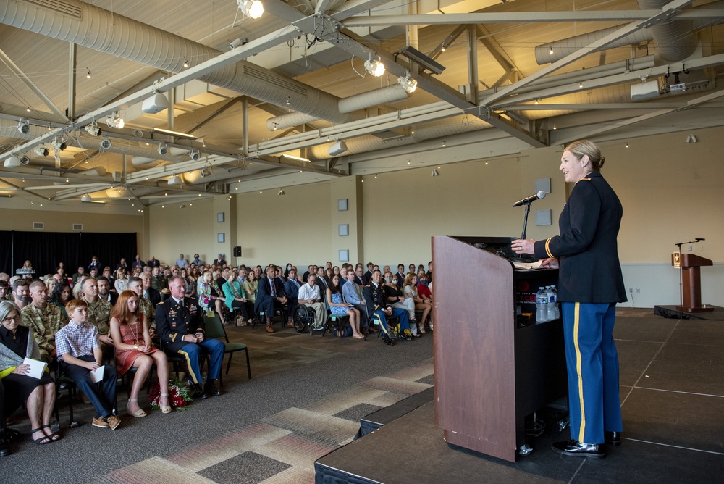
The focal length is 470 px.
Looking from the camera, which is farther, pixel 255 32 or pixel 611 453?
pixel 255 32

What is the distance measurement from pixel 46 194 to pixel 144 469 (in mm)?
17732

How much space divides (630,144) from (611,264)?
28.2 ft

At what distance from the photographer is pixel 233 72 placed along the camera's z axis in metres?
5.90

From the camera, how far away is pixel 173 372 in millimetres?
5359

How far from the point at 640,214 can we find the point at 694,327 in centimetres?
430

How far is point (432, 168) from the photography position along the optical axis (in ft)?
38.1

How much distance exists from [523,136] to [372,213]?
495 centimetres

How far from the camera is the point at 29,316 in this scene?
13.8 feet

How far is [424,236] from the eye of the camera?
1177cm

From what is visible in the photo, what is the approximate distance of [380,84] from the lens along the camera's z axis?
855 centimetres

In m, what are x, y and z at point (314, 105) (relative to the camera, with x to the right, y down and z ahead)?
(-0.74, -2.13, 7.36)

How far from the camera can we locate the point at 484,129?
10219 millimetres

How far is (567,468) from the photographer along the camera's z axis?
5.85ft

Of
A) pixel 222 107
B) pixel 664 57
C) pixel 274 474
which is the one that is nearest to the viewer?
pixel 274 474

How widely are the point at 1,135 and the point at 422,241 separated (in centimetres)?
876

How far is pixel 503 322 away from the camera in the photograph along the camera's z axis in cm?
185

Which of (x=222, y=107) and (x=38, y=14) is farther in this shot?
(x=222, y=107)

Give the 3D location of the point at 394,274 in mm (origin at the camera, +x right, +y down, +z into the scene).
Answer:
(838, 820, 12023)

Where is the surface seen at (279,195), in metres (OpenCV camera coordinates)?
(-2.64, -1.46, 15.02)

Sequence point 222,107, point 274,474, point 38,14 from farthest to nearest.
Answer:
point 222,107
point 38,14
point 274,474

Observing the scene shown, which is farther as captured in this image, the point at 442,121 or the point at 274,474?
the point at 442,121

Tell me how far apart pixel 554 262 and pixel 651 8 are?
12.0 ft
